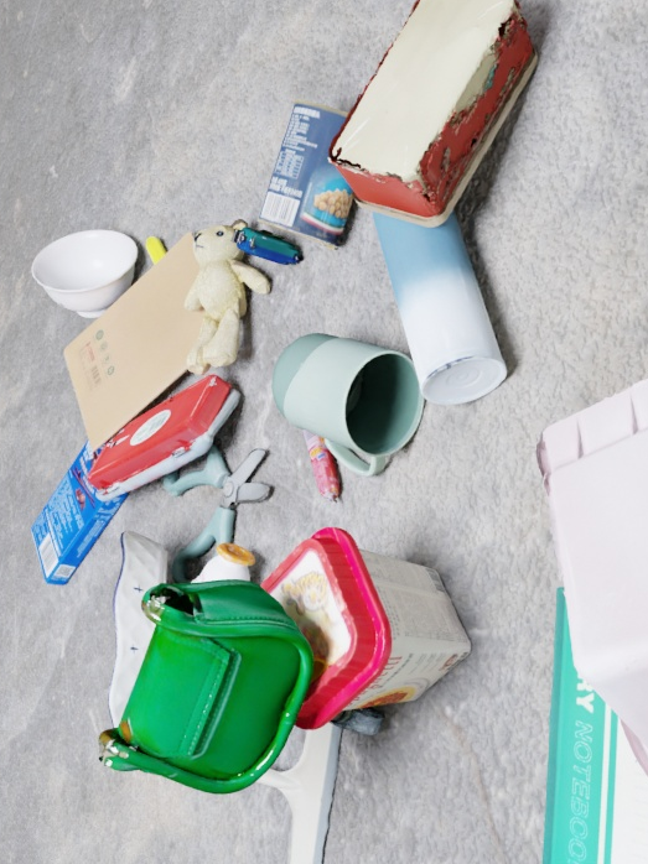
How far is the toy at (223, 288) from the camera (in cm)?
108.4
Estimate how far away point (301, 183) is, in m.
0.952
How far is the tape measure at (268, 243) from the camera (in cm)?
104.6
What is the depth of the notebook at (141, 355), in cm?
118.6
